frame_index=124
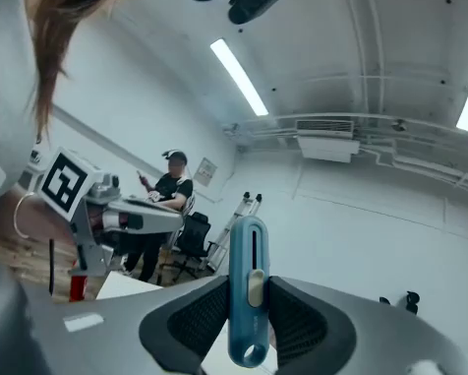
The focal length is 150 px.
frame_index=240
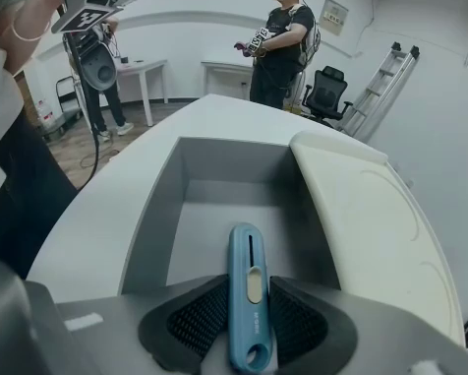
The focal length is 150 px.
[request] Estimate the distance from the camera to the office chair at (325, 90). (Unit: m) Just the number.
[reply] 1.6
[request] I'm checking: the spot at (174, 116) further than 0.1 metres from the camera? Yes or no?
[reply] Yes.
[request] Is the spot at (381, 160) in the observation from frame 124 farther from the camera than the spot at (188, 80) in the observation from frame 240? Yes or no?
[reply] No.
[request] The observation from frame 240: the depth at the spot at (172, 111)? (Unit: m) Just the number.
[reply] 2.0
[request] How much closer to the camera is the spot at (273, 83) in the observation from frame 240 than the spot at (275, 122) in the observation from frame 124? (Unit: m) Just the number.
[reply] 1.5
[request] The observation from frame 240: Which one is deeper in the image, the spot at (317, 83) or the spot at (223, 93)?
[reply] spot at (223, 93)
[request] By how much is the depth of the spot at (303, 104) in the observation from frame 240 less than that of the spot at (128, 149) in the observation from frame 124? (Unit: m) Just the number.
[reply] 0.4
